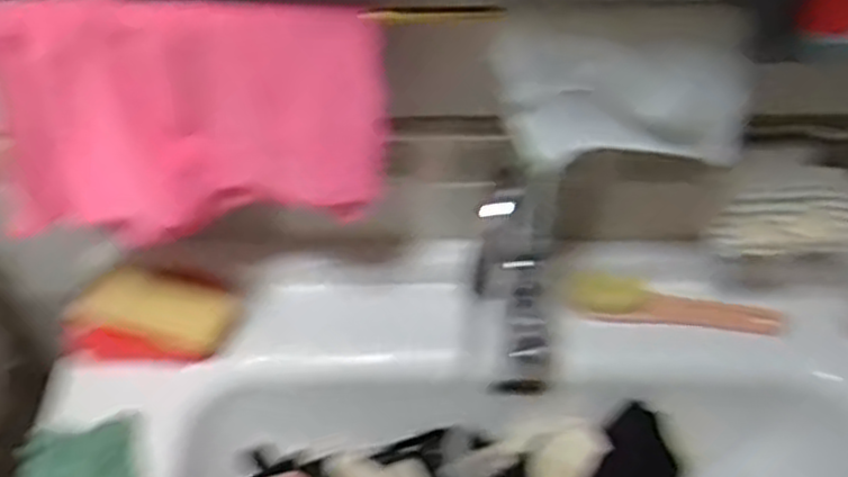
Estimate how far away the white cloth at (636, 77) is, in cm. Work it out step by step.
Edges: (495, 90), (752, 84)
Real size ≈ 16.8 cm
Size in pixels = √((752 - 495)² + (90 - 84)²) = 257 px
Focal length ≈ 900 px
Distance = focal length × real size / size in pixels = 900 × 16.8 / 257 = 58.8 cm
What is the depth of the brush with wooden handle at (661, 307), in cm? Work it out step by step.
Edges: (563, 287), (781, 331)
Real size ≈ 20.5 cm
Size in pixels = √((781 - 563)² + (331 - 287)²) = 222 px
Distance = focal length × real size / size in pixels = 900 × 20.5 / 222 = 83.1 cm
